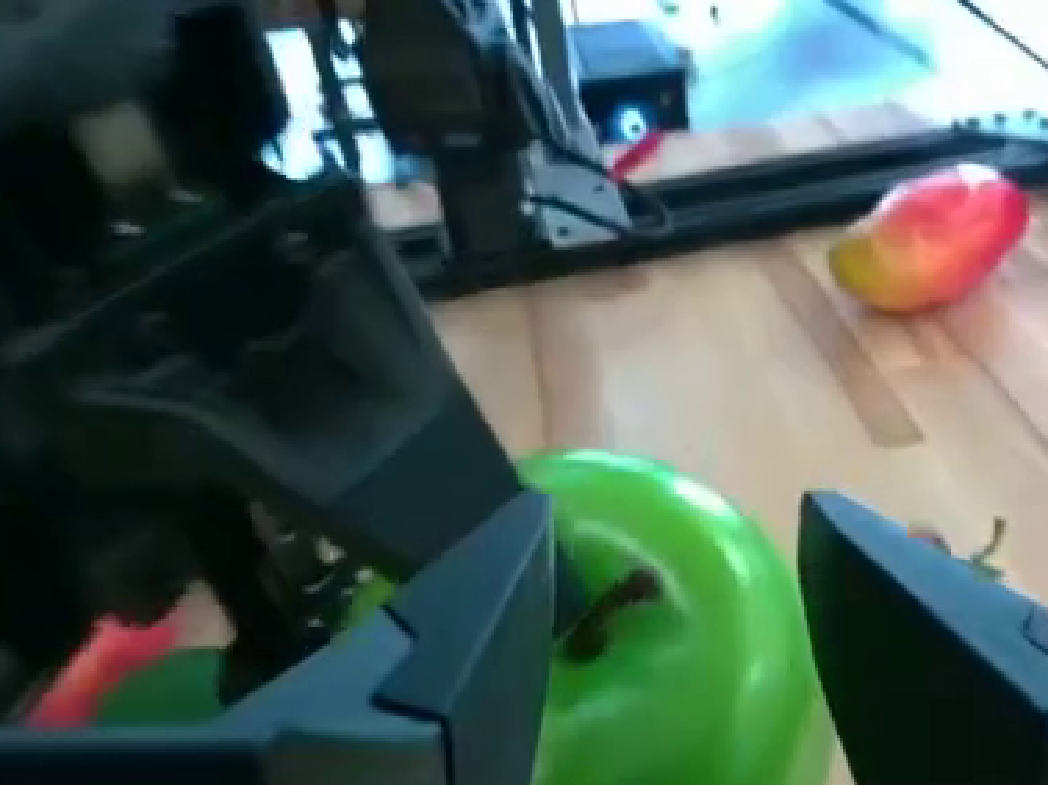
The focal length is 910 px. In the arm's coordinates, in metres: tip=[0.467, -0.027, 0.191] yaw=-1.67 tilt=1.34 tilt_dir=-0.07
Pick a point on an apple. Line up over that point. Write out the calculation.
Apple: pixel (661, 650)
Spot straight below the gripper: (715, 691)
Gap right in the picture: about -0.007 m
Gap up in the picture: about 0.006 m
Picture right, in the arm's axes = (cos(yaw), sin(yaw)) = (cos(-1.67), sin(-1.67)) = (-0.099, -0.995)
Picture up, in the arm's axes = (-sin(yaw), cos(yaw)) = (0.995, -0.099)
Move = gap right * picture right + gap up * picture up = -0.007 * (-0.099, -0.995) + 0.006 * (0.995, -0.099) = (0.007, 0.006) m
Target = tip + move = (0.467, -0.027) + (0.007, 0.006) = (0.474, -0.021) m
Distance to move = sqrt(0.007^2 + 0.006^2) = 0.009 m
Lined up before the move (within 0.02 m)? 0.009 < 0.02, so yes
